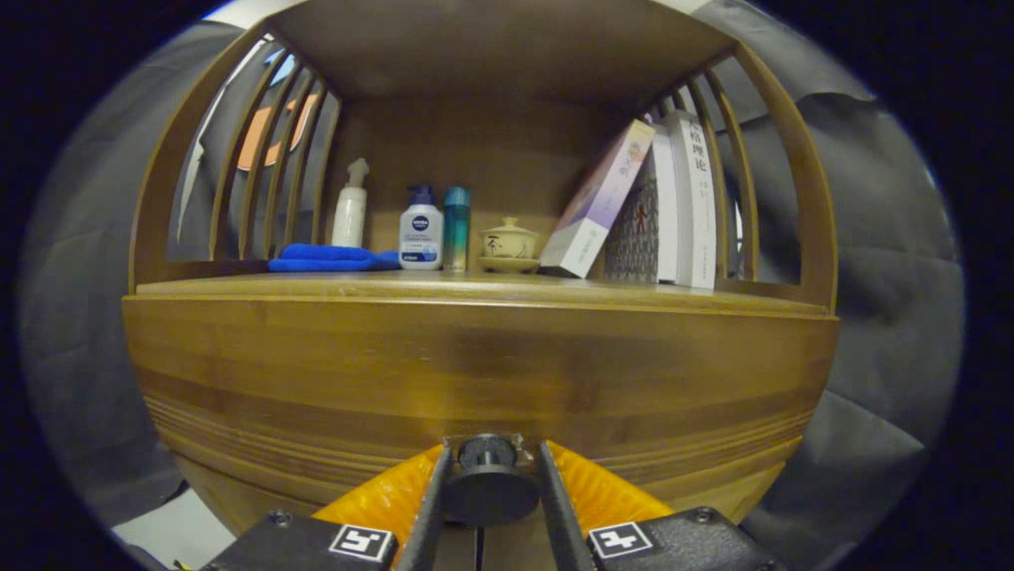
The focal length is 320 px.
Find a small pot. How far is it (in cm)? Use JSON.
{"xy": [506, 240], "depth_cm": 39.4}
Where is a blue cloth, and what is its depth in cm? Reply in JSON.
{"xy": [307, 258], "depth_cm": 31.4}
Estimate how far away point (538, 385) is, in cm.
13.4
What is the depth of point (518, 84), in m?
0.378
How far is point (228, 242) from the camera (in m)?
0.661
